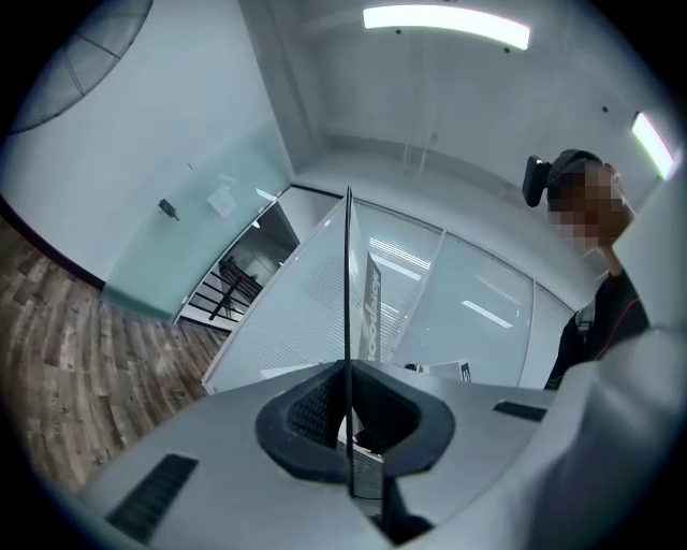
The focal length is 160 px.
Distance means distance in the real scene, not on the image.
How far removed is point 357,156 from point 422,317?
7.320 feet

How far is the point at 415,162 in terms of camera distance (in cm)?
177.8

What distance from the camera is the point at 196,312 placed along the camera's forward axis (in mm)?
1836

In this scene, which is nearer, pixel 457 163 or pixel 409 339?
pixel 409 339

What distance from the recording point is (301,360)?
0.984 m

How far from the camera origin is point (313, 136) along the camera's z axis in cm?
191.0

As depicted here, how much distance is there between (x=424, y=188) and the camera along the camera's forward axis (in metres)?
1.544

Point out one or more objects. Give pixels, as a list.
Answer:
- notebook (348, 322)

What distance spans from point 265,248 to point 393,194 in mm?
2936

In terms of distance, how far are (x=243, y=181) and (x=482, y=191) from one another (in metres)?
2.692

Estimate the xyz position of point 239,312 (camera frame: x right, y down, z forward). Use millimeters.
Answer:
(-1773, 581, 2413)

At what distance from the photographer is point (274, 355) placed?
1.006 meters

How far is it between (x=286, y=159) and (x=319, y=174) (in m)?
0.459

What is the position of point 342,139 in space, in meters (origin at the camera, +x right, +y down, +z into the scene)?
(-0.043, -2.060, 1.988)

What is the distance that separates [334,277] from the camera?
1233mm

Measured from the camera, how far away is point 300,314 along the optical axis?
1126 mm

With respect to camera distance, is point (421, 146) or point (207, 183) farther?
point (421, 146)

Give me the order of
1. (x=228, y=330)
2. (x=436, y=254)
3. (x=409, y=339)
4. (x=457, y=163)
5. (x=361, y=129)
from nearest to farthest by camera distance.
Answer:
(x=409, y=339)
(x=436, y=254)
(x=457, y=163)
(x=361, y=129)
(x=228, y=330)
